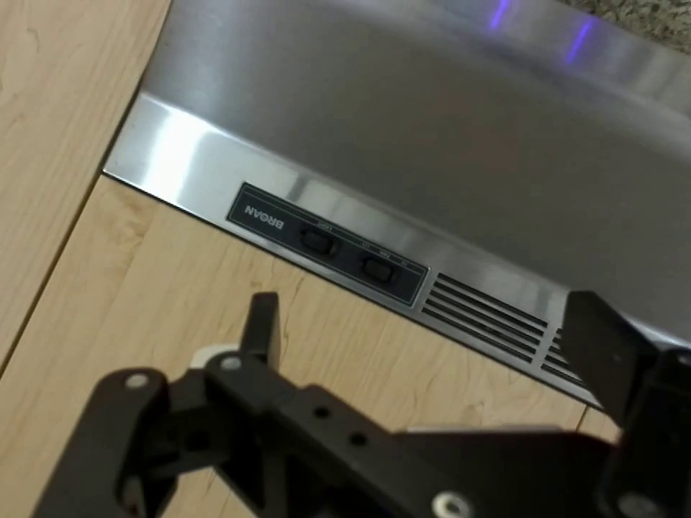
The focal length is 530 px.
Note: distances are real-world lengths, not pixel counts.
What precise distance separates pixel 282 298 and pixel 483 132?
0.177 metres

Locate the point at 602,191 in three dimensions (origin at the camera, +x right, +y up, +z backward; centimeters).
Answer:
(12.8, 3.4, -26.9)

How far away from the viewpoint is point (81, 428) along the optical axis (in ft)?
0.299

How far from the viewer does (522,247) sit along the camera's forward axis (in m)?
0.338

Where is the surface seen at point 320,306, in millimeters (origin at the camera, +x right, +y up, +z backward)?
(-18, -33, -367)

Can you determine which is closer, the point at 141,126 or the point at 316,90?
the point at 316,90

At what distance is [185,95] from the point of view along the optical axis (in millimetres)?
357

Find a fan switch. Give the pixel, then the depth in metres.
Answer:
(378, 270), 0.363 metres

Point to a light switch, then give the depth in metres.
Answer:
[318,240], 0.364 metres

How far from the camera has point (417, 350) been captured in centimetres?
36.6

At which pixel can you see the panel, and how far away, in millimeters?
(269,215), 367 millimeters

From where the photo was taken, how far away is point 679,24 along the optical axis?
2.225ft

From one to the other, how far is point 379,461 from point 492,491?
0.75 inches

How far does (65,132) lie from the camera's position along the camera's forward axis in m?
0.381

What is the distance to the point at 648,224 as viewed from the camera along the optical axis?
27.5 centimetres

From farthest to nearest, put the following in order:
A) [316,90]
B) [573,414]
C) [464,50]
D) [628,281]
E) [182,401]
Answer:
[573,414] > [628,281] > [316,90] > [464,50] > [182,401]

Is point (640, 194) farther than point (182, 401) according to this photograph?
Yes

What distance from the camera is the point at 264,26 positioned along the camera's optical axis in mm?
269

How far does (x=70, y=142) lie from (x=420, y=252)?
0.267 metres

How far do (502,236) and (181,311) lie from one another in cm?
22.3
